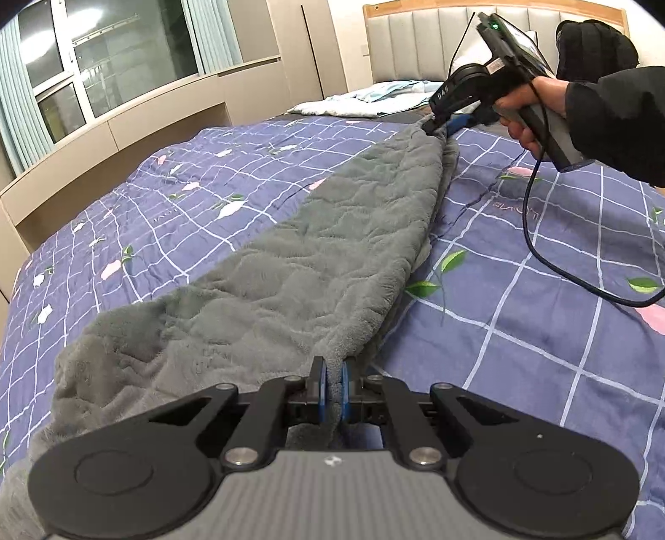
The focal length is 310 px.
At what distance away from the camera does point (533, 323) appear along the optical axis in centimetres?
18.0

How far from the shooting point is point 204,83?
4.767 ft

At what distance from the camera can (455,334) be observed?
198 mm

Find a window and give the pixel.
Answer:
(121, 61)

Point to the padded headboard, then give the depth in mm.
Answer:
[437,40], 1256 mm

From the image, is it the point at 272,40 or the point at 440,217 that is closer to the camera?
the point at 440,217

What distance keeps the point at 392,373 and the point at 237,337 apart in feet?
0.361

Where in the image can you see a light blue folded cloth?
(374,99)

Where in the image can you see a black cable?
(552, 266)

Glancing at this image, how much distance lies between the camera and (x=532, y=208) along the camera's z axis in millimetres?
289

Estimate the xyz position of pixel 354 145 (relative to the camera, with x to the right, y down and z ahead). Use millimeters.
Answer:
(41, -236, 562)

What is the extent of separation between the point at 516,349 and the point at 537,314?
1.39 inches

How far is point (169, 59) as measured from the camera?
185.1cm

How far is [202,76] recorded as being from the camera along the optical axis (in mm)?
1446

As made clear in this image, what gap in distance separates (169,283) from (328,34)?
91.84 inches

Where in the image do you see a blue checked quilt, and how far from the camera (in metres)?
[521, 335], 0.178 metres

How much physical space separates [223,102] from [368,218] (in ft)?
5.753

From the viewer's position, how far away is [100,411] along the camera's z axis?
6.20 inches

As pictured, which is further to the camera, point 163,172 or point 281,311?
point 163,172

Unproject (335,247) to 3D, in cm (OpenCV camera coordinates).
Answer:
(0.2, -2.0, 27.9)

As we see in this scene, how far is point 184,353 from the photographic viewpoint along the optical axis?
0.200 m
